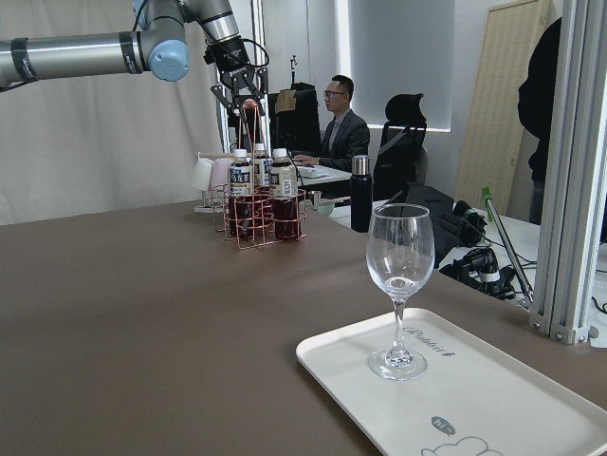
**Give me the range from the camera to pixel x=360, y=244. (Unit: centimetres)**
100.5 cm

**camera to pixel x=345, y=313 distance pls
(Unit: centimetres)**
69.0 cm

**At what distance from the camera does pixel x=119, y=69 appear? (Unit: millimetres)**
769 mm

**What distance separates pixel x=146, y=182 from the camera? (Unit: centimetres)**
204.5 cm

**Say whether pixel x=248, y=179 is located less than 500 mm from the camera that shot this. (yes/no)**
No

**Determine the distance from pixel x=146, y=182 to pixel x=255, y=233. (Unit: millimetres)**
1134 mm

